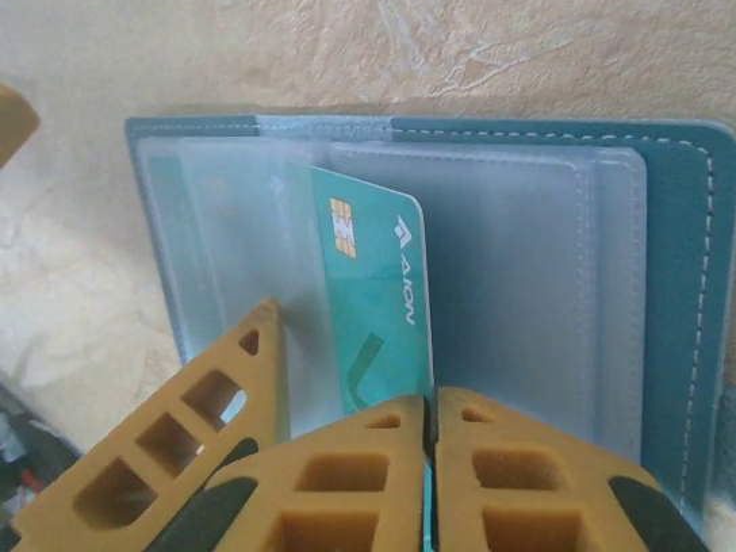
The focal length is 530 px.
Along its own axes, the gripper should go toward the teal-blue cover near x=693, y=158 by 3.6 centimetres to the right and 4.7 centimetres up.
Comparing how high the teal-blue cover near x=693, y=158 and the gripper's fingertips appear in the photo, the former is higher.
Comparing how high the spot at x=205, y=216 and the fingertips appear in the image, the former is higher.
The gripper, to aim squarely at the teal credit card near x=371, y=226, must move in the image up.
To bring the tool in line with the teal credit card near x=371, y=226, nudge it left.
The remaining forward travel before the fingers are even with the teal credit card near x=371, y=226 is 2.0 centimetres.
